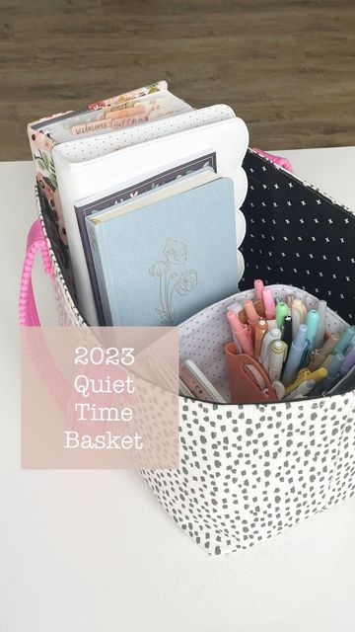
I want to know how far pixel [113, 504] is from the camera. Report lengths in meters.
1.300 meters from the camera.
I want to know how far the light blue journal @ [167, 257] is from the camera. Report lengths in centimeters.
133.0 centimeters or so.
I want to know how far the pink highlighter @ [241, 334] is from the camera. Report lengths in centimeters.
Looks like 130.4 centimeters.
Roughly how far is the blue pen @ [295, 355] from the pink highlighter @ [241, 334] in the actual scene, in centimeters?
5.9 centimeters
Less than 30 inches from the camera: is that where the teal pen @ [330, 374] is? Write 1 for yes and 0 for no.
0
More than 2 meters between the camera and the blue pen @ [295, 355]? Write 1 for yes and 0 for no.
0
